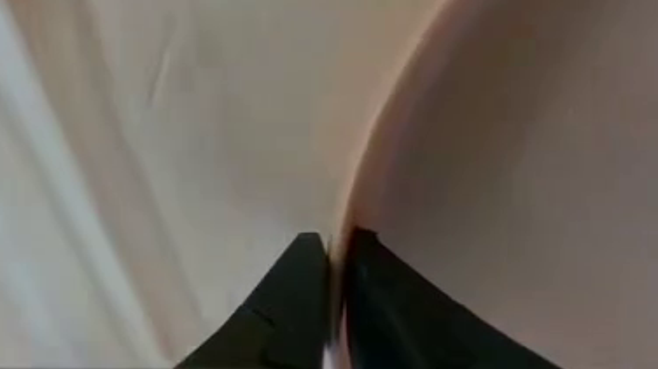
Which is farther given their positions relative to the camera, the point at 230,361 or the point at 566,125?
the point at 566,125

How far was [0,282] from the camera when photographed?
0.414 feet

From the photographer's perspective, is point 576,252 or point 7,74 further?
point 576,252

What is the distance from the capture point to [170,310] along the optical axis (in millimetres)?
131

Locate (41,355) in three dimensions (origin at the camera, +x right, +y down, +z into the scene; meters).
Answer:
(-0.072, 0.043, 0.137)

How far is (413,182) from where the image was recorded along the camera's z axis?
0.373 ft

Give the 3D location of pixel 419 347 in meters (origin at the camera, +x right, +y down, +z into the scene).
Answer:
(0.010, 0.018, 0.066)

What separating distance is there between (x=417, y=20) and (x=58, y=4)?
6.5cm

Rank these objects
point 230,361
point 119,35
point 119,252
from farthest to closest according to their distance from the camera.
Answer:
1. point 119,252
2. point 119,35
3. point 230,361

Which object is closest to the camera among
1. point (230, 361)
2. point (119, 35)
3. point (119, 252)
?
point (230, 361)

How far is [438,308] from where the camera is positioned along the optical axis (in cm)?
7.6

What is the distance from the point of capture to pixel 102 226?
0.120 meters

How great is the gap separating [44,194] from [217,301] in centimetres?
4.5

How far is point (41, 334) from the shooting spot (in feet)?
0.439

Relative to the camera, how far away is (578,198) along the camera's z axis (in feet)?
0.389

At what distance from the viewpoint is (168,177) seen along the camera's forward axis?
0.114 meters

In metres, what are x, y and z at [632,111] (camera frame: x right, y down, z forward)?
(0.057, -0.014, 0.111)

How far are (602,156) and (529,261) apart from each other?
26 mm

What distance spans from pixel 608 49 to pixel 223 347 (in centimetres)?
8.6

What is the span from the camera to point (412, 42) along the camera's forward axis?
4.05 inches

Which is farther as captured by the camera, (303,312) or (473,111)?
(473,111)

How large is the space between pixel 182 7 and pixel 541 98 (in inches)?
2.69

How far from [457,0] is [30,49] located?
7.8cm
